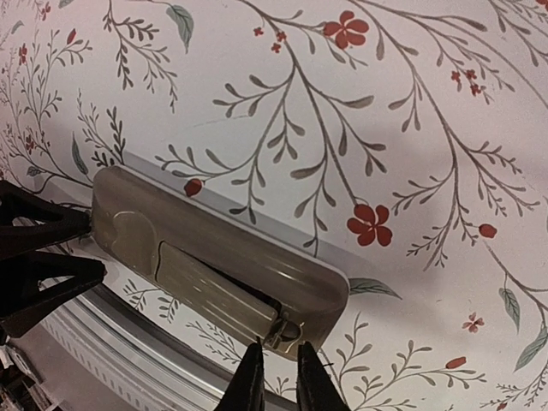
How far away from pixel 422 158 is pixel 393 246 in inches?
1.39

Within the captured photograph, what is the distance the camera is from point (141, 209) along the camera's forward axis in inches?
4.59

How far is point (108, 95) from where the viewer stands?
131 millimetres

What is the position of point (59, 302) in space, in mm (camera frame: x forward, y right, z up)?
(134, -128, -59)

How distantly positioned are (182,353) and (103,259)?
8.4cm

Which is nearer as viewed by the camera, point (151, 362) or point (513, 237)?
point (513, 237)

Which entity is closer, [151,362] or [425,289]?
[425,289]

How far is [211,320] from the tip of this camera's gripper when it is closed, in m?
0.034

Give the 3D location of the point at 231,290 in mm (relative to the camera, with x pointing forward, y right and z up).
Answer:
(107, -17, -33)

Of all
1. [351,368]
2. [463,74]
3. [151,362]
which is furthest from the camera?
[151,362]

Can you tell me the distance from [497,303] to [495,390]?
0.065 m

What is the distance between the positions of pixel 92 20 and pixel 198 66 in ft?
0.292

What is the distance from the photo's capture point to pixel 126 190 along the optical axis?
11.9 centimetres

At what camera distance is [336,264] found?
0.381 feet

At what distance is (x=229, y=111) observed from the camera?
113 millimetres

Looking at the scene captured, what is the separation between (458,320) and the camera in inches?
4.13

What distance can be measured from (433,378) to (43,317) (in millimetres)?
222

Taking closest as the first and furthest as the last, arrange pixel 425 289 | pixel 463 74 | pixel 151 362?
pixel 463 74 < pixel 425 289 < pixel 151 362

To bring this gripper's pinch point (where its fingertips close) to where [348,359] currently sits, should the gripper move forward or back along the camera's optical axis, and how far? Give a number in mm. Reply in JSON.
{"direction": "forward", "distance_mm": 34}

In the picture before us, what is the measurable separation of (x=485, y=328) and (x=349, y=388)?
0.254 feet

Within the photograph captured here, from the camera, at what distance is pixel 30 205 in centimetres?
12.9

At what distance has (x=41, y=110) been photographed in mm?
156

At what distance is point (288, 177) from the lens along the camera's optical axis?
113 millimetres

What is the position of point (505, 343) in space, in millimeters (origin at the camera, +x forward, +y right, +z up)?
(99, 111, -68)

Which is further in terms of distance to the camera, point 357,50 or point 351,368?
point 351,368

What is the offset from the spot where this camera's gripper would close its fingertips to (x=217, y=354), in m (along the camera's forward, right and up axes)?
(0.062, -0.036, -0.037)

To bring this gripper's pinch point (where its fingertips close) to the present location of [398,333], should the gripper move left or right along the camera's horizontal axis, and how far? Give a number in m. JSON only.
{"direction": "right", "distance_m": 0.054}
